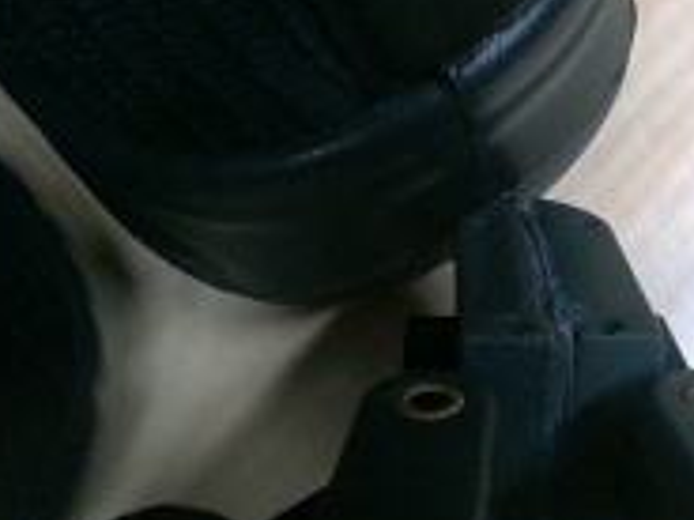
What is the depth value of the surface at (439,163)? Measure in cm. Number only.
8.3

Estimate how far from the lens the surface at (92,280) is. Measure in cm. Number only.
13.2

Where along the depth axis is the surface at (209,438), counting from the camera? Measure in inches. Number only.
4.9

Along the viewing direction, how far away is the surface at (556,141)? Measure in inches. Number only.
3.6

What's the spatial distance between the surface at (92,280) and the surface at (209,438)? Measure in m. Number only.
0.031

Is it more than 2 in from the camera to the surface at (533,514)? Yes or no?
Yes

